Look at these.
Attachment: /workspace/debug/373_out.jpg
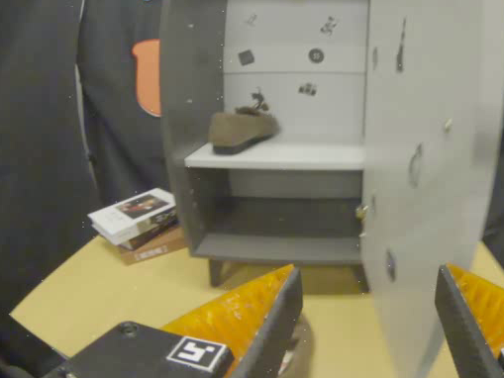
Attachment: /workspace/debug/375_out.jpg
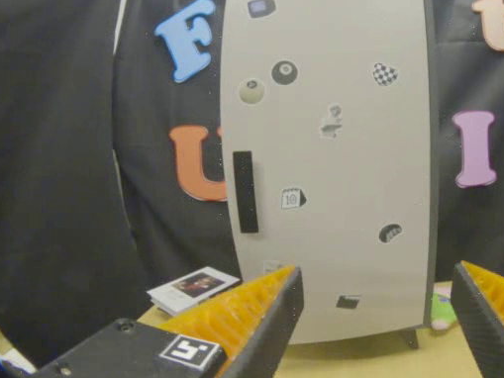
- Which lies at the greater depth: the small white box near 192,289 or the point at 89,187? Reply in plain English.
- Of the two, the small white box near 192,289 and the point at 89,187, the farther is the point at 89,187.
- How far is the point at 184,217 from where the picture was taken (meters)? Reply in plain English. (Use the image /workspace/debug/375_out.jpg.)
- The point at 184,217 appears at a camera distance of 1.216 m.
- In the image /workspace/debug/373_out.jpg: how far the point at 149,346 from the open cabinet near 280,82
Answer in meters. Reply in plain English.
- Going straight from the point at 149,346 to the open cabinet near 280,82 covers 0.778 m.
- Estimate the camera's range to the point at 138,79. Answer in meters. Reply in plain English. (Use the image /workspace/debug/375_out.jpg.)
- Along the camera's viewing axis, the point at 138,79 is 1.175 m out.
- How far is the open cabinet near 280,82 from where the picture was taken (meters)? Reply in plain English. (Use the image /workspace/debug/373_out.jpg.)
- The distance between the lens and the open cabinet near 280,82 is 0.771 m.
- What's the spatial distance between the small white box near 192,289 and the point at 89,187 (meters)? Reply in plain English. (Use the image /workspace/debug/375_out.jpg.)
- The segment joining the small white box near 192,289 and the point at 89,187 has a length of 0.565 m.
